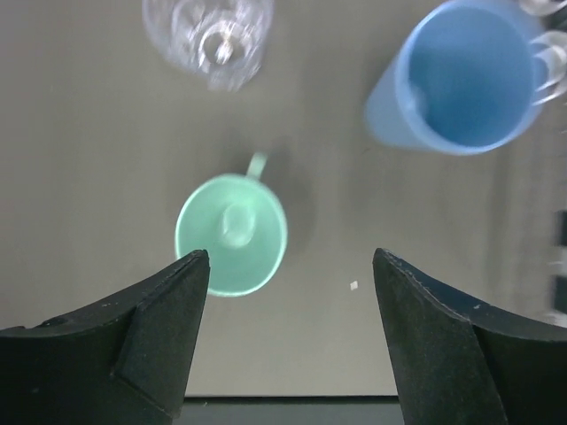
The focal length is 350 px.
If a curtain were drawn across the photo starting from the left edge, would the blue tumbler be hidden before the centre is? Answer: no
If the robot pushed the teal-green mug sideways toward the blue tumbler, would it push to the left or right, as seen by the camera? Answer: right
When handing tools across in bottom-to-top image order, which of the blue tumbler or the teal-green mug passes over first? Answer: the teal-green mug
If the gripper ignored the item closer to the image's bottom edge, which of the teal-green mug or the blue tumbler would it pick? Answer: the blue tumbler
